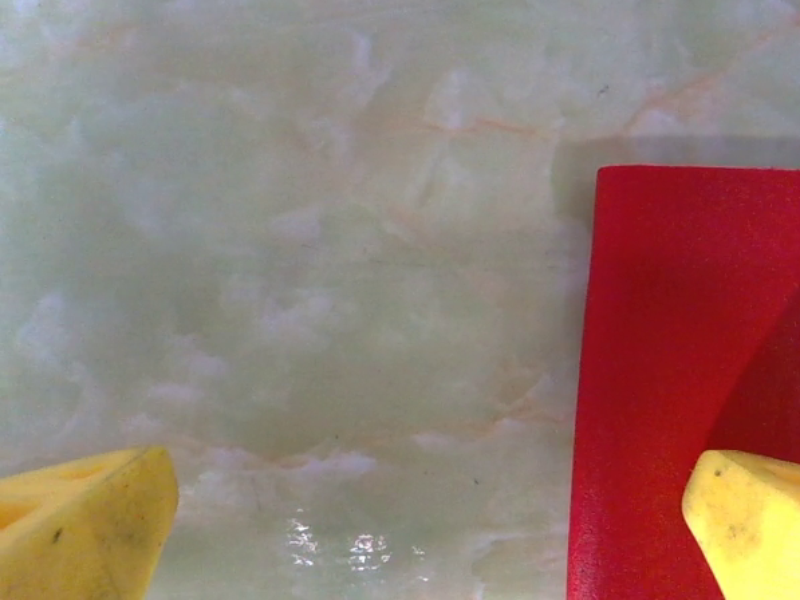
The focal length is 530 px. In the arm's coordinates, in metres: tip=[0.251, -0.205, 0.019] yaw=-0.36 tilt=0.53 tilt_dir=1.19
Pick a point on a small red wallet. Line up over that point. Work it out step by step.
Small red wallet: pixel (721, 318)
Spot straight below the gripper: (434, 429)
Error right in the image ≈ 0.050 m
Error up in the image ≈ 0.023 m
Image right, in the arm's axes = (cos(yaw), sin(yaw)) = (cos(-0.36), sin(-0.36)) = (0.936, -0.352)
Image up, in the arm's axes = (-sin(yaw), cos(yaw)) = (0.352, 0.936)
Move = error right * image right + error up * image up = 0.050 * (0.936, -0.352) + 0.023 * (0.352, 0.936) = (0.055, 0.004) m
Goal = tip + move = (0.251, -0.205) + (0.055, 0.004) = (0.306, -0.201) m
Distance to move = sqrt(0.055^2 + 0.004^2) = 0.055 m
Lined up already (within 0.02 m)? 0.055 >= 0.02, so no
